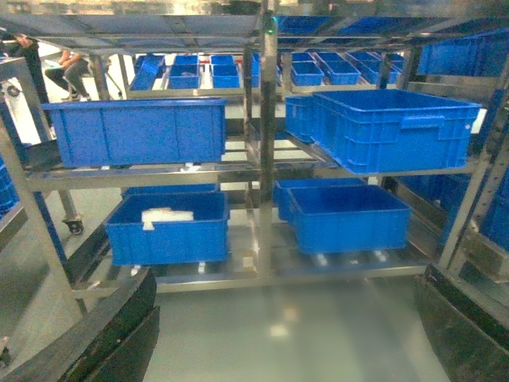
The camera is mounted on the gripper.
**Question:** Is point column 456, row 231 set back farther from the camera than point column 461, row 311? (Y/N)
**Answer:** Y

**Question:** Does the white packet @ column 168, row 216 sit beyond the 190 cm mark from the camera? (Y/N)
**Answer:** N

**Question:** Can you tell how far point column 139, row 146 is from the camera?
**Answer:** 89.9 cm

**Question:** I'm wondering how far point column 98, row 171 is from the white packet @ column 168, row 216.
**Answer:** 29.6 cm

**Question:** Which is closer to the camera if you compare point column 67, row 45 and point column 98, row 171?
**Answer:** point column 98, row 171

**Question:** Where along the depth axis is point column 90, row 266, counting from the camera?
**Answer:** 119.2 cm

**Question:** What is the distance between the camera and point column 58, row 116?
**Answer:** 85.3 cm

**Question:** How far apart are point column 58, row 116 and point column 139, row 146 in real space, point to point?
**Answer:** 21.8 cm

